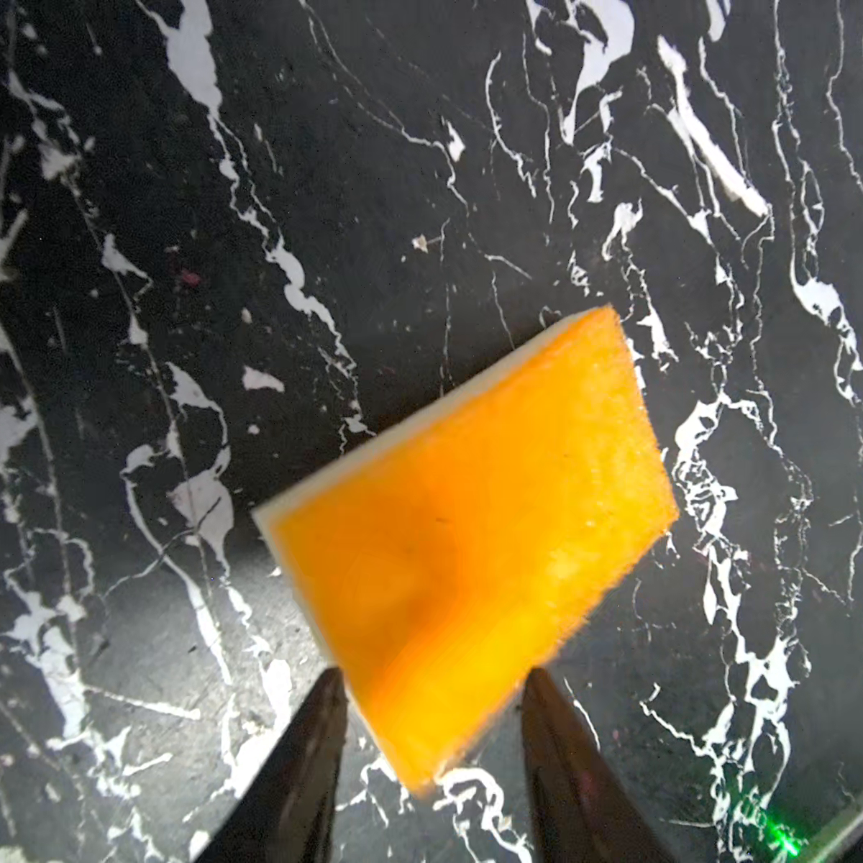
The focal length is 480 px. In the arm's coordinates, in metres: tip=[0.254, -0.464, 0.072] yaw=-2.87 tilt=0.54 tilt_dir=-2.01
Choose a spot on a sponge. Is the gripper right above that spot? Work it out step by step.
Sponge: at (473, 539)
Spot straight below the gripper: (407, 643)
Offset right in the picture ≈ 0.019 m
Offset up in the picture ≈ 0.021 m
Picture right, in the arm's axes = (cos(yaw), sin(yaw)) = (cos(-2.87), sin(-2.87)) = (-0.963, -0.268)
Picture up, in the arm's axes = (-sin(yaw), cos(yaw)) = (0.268, -0.963)
Move = offset right · picture right + offset up · picture up = 0.019 · (-0.963, -0.268) + 0.021 · (0.268, -0.963) = (-0.013, -0.025) m
New position = tip + move = (0.254, -0.464) + (-0.013, -0.025) = (0.241, -0.489) m
Length of the move = √((-0.013)² + (-0.025)²) = 0.028 m
Lined up (within 0.02 m)? 0.028 ≥ 0.02, so no
